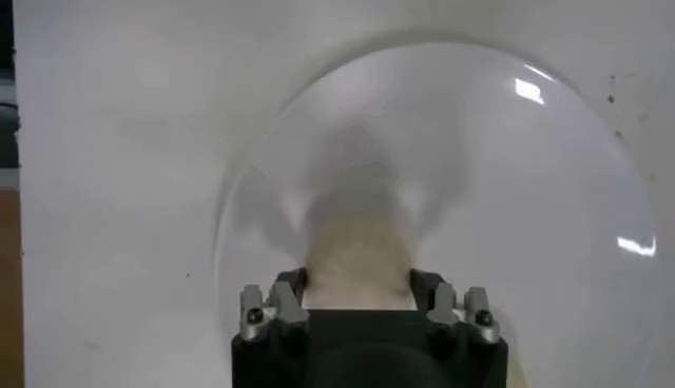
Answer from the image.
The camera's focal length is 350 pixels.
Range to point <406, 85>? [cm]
24.3cm.
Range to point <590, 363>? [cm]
25.6cm.
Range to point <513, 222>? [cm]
26.0cm.
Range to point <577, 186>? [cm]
25.1cm.
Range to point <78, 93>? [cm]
24.0cm.
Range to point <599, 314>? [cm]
26.0cm.
